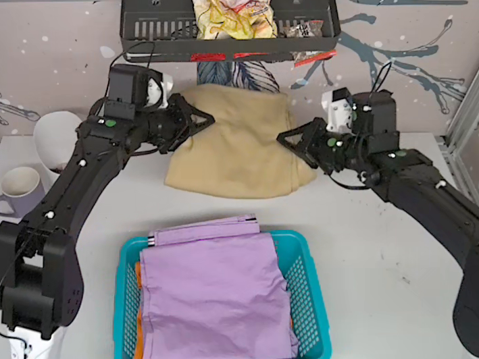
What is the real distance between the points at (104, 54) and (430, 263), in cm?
83.2
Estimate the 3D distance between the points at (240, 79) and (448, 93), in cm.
51.9
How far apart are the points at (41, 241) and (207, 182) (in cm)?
35.2
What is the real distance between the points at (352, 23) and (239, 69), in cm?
26.2
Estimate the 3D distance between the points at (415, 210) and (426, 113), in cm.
69.1
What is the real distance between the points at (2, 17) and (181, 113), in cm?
49.0
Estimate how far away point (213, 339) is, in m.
0.83
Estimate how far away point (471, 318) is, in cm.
54.0
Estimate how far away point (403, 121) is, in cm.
124.6
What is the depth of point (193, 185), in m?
0.86
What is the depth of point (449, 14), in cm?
104.7
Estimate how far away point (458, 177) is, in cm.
119.0
